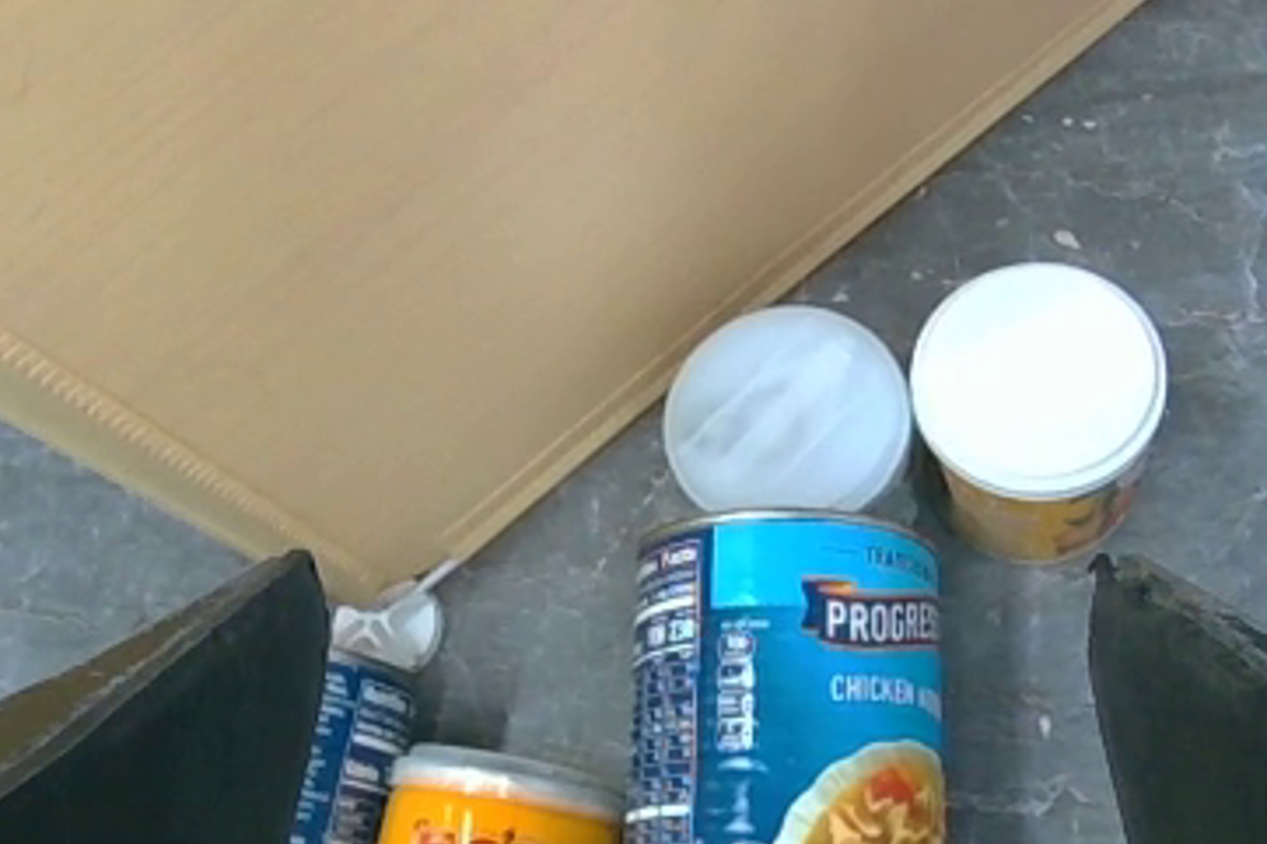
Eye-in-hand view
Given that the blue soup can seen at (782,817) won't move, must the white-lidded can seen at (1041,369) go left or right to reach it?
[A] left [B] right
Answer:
[A] left
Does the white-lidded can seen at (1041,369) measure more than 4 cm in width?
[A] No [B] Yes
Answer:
[B] Yes
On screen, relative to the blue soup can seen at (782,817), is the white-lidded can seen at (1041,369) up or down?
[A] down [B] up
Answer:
[B] up
